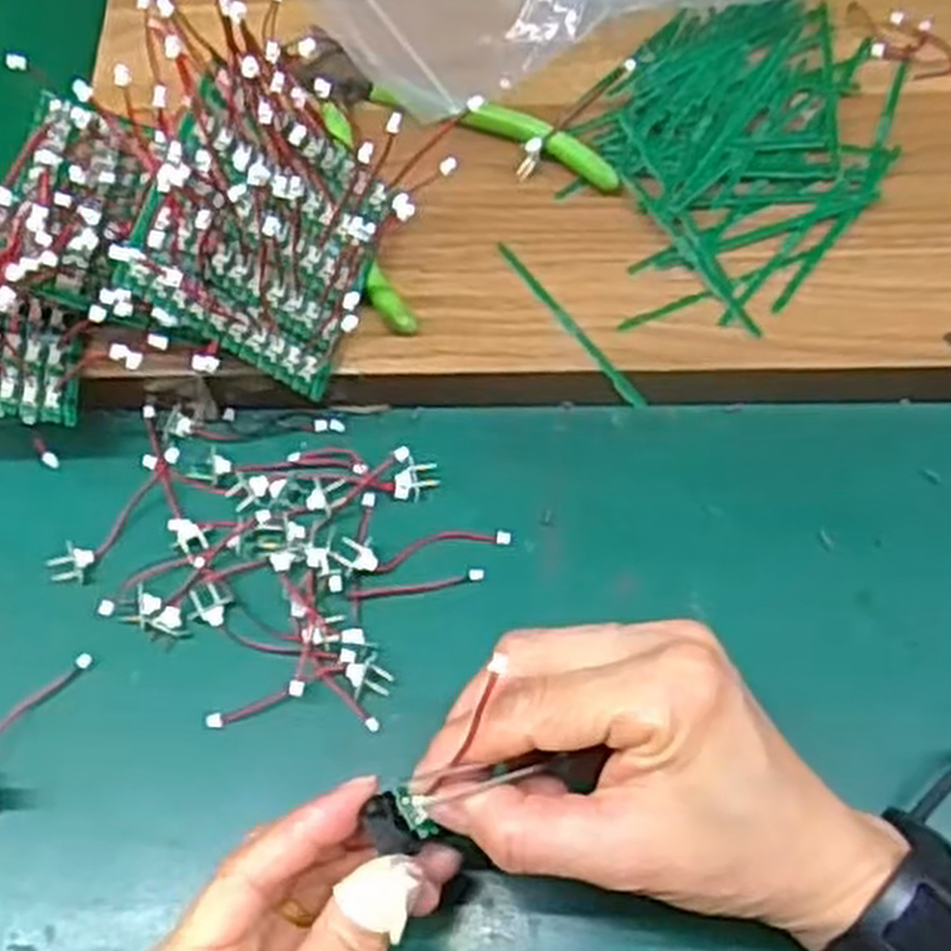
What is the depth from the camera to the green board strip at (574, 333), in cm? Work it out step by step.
Edges: (501, 244), (640, 408)
Real span across the line of sight ≈ 7.9 cm
Span in the image = √((640 − 501)² + (408 − 244)²) = 215 px
Focal length ≈ 1140 px
Distance from the camera = focal length × real span ÷ span in the image = 1140 × 7.9 ÷ 215 = 41.9 cm
